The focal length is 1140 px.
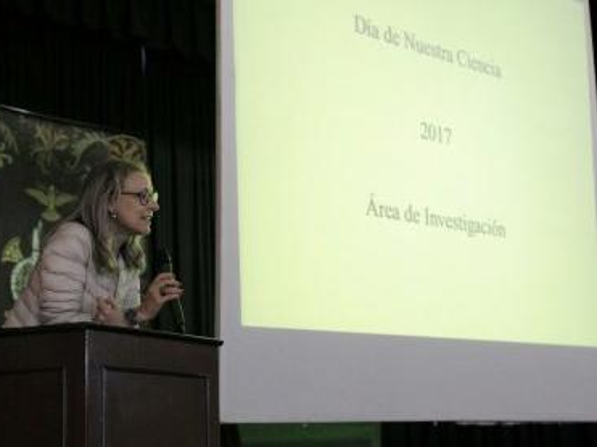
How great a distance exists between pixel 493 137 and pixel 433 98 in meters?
0.25

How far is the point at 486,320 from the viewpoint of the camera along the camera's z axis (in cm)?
336

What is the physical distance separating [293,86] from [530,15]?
1110mm

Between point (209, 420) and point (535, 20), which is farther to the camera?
point (535, 20)

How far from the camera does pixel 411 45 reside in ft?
11.2

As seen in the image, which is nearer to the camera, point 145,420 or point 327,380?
point 145,420

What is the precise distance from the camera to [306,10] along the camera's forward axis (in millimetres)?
3147

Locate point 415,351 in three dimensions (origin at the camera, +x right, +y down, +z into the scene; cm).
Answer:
(32, 35, 316)

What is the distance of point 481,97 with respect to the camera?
356cm

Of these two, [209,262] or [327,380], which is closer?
[327,380]

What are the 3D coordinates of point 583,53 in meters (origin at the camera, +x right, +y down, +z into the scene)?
(0.98, -0.58, 3.95)

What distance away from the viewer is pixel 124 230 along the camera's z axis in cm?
252

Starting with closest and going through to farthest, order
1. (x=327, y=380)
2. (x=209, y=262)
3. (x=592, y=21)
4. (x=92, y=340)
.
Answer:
(x=92, y=340) < (x=327, y=380) < (x=209, y=262) < (x=592, y=21)

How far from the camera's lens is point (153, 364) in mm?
2177

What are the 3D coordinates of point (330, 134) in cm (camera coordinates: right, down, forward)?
(9, -24, 312)

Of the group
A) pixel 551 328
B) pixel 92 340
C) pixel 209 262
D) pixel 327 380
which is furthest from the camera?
pixel 209 262

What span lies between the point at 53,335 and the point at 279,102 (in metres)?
1.13

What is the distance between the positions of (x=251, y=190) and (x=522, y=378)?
107cm

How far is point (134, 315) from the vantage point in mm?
2528

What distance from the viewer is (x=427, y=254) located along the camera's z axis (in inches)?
129

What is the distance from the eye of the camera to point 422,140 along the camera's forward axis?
11.0ft

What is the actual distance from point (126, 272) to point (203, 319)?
178 centimetres

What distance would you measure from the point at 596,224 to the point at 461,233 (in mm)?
647
